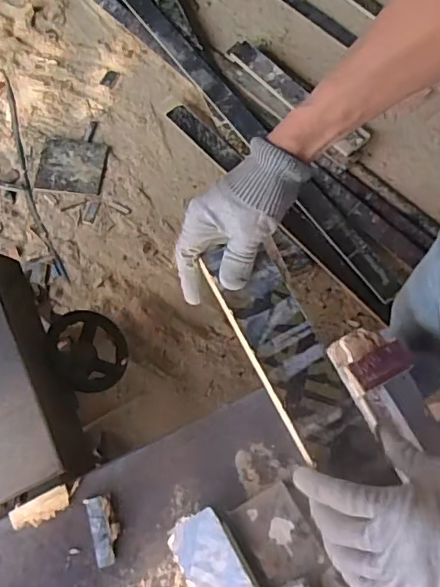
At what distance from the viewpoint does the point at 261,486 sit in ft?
1.934

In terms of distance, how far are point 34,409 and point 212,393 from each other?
71.0cm

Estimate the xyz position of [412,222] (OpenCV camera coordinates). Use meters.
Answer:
(0.518, -0.200, 1.522)

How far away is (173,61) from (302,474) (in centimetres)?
146.0

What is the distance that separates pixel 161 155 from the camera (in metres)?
1.559

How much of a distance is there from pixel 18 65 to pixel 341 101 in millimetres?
1499

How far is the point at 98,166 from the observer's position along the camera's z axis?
4.936ft

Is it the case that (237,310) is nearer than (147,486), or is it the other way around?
(237,310)

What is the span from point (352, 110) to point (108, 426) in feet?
2.886

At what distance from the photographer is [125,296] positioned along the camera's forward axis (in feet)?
4.571

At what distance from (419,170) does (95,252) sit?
945 mm

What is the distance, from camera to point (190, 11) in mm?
1711

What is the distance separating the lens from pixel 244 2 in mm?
1740

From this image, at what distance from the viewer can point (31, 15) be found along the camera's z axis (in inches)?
65.16

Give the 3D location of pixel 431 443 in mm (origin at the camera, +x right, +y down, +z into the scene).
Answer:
(196, 138, 550)

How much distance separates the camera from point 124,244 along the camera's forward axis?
1.440m

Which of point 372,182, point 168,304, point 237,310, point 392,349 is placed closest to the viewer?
point 237,310

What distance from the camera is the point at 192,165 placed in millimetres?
1557

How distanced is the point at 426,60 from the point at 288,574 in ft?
1.536

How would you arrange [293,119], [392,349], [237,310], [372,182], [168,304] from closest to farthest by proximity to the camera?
[293,119] < [237,310] < [392,349] < [168,304] < [372,182]

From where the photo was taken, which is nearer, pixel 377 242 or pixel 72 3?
pixel 377 242

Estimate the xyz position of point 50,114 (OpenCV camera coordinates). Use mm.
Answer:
(-513, -546, 1553)

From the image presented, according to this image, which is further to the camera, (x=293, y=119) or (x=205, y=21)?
(x=205, y=21)
